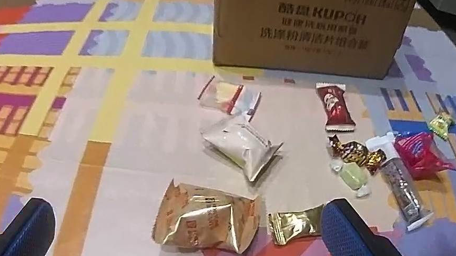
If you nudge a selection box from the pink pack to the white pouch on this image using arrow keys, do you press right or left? Left
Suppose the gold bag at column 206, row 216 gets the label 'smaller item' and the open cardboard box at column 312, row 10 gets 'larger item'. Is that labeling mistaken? No
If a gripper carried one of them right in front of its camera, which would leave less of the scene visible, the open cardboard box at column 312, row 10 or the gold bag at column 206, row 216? The open cardboard box
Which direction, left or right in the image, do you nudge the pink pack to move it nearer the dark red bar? Left
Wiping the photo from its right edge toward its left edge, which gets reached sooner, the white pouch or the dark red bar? The dark red bar
